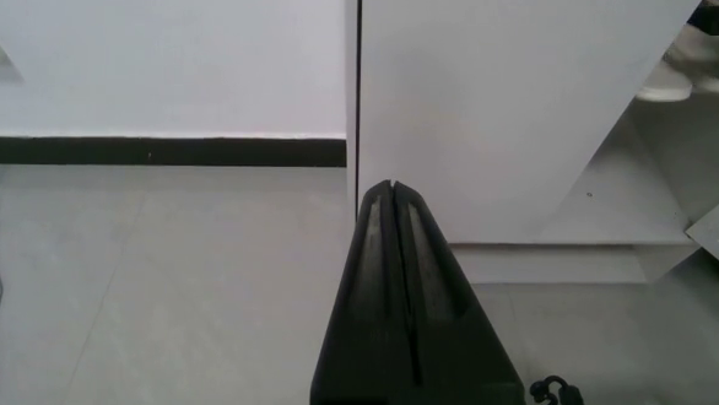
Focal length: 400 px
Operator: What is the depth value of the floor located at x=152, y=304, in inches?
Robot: 20.9 inches from the camera.
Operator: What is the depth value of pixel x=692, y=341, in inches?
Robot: 20.4 inches from the camera.
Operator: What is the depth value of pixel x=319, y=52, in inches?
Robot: 20.4 inches from the camera.
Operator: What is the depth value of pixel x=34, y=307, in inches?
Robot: 20.6 inches from the camera.
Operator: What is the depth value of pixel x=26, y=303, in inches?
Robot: 20.7 inches from the camera.
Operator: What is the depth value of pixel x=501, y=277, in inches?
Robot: 22.0 inches from the camera.
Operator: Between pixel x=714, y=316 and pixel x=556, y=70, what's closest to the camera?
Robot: Pixel x=556, y=70.
